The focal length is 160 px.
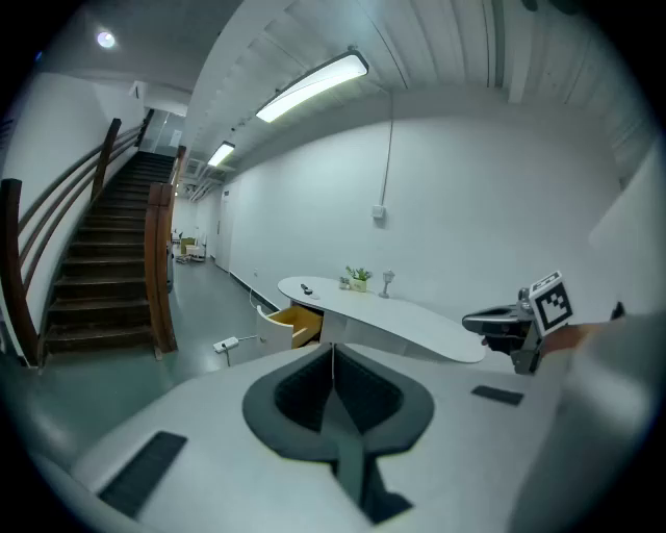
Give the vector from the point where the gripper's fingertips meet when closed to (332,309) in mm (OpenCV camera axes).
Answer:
(-11, 155, 618)

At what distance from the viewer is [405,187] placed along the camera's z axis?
3.351ft

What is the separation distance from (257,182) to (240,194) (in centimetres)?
71.5

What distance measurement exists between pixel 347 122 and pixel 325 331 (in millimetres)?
1912

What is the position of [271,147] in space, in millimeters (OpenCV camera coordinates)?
(-1008, -1932, 2101)

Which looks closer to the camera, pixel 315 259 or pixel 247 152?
pixel 315 259

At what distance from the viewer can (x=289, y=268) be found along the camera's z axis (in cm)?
178.7

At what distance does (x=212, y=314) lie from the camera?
1589 millimetres

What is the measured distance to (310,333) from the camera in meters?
0.795

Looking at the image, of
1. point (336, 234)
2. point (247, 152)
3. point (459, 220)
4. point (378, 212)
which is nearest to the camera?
point (459, 220)

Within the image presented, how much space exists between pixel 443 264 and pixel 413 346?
2.043ft

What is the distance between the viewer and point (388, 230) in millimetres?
1116

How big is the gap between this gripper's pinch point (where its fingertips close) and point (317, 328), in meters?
0.815

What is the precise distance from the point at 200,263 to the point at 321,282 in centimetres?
405.9

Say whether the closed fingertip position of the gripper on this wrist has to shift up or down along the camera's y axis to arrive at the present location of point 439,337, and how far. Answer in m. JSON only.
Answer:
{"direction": "down", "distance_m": 0.269}

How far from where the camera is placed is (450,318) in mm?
869

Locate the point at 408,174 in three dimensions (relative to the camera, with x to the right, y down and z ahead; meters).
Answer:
(0.555, -0.677, 0.999)

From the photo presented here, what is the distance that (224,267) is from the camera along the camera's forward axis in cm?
321.4

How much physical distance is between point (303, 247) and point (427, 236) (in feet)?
3.844

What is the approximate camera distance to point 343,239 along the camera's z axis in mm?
1345

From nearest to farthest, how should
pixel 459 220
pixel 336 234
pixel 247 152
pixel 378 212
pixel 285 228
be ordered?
pixel 459 220, pixel 378 212, pixel 336 234, pixel 285 228, pixel 247 152

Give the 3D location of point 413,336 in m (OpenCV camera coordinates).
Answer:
(0.337, 0.297, 0.584)

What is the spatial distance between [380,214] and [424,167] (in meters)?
0.485

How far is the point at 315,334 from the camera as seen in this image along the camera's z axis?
850mm

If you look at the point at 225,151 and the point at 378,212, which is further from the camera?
the point at 225,151

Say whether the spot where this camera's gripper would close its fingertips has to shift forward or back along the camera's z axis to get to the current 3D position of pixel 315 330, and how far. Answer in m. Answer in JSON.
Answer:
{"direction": "forward", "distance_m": 0.729}

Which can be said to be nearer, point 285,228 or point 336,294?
point 336,294
